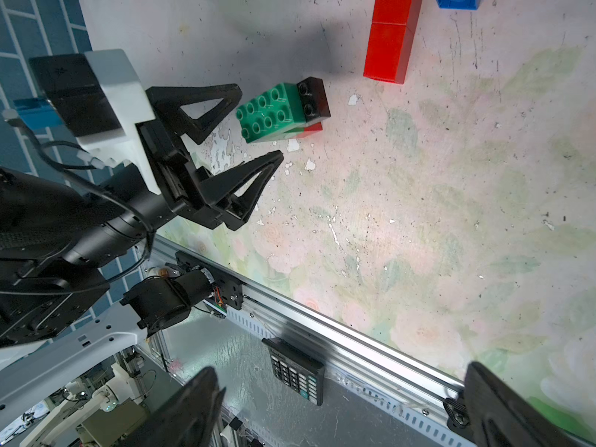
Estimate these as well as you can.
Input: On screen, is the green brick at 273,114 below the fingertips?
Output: No.
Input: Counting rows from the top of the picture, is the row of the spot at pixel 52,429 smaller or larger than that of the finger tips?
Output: Larger.
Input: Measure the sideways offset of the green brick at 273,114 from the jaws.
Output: 5.8cm to the left.
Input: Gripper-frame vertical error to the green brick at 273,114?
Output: 7.4cm up.
